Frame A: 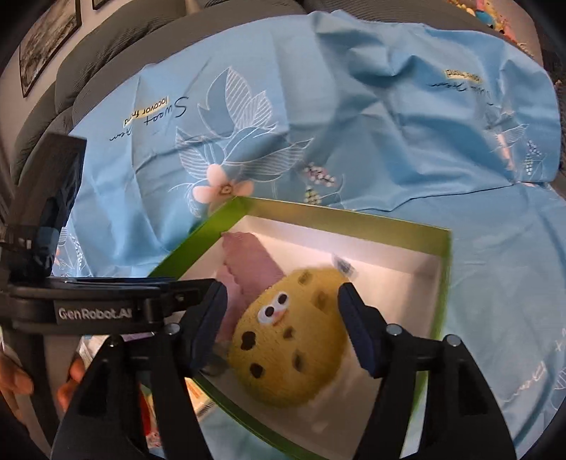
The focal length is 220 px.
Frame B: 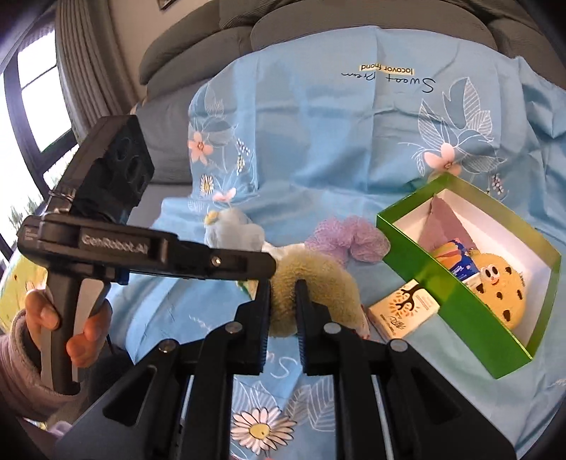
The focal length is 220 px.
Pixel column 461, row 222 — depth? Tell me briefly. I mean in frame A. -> Roughly 9.7 in.
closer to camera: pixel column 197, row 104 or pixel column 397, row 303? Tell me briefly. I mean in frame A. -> It looks like pixel column 397, row 303 is nearer.
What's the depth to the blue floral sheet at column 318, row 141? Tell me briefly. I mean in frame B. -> Approximately 15.8 in.
